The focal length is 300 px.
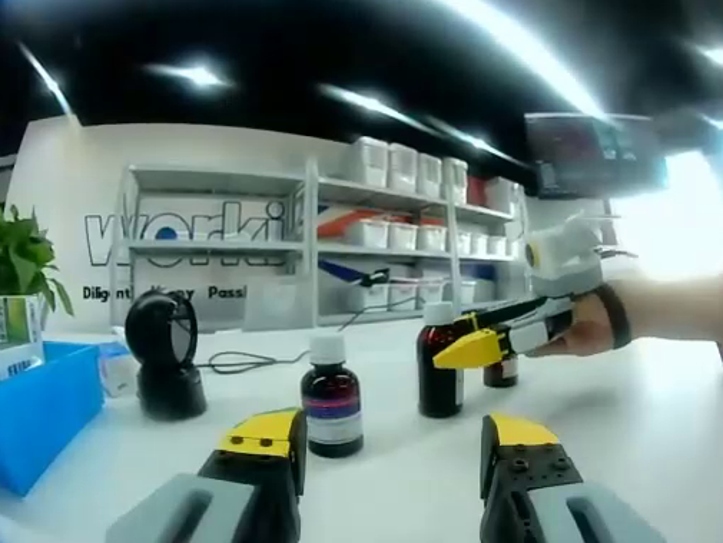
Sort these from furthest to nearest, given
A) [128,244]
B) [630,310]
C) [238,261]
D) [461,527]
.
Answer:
[238,261], [128,244], [630,310], [461,527]

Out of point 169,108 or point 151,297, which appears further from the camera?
point 169,108

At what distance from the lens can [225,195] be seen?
2.346 meters

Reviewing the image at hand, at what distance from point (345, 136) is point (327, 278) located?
1.436m

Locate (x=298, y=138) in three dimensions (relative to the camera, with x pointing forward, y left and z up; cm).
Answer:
(268.7, 61.7, 128.2)

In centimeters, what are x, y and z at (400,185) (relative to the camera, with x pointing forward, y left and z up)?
(269.8, -34.3, 79.1)

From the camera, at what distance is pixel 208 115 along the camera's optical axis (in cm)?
226.9

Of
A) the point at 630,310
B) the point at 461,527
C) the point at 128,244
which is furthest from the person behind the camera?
the point at 128,244

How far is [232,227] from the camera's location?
236.3 centimetres

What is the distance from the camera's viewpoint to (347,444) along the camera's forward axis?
215mm

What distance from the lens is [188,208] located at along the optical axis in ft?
7.159

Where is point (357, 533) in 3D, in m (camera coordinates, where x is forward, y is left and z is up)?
(0.125, 0.006, -0.147)

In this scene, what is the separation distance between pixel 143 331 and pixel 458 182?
317.5 cm

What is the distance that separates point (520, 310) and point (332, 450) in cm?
22.8

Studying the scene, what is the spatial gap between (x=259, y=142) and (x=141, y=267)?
150.1cm

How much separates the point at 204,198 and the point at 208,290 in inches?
30.09

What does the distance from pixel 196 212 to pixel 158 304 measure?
2.332m

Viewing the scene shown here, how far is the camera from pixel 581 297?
231mm

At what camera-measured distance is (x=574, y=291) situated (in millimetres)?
233

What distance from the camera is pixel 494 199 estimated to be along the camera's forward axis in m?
3.574

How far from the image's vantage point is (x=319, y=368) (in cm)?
22.8

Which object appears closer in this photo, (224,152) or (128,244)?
(128,244)

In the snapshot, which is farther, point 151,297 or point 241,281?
point 241,281
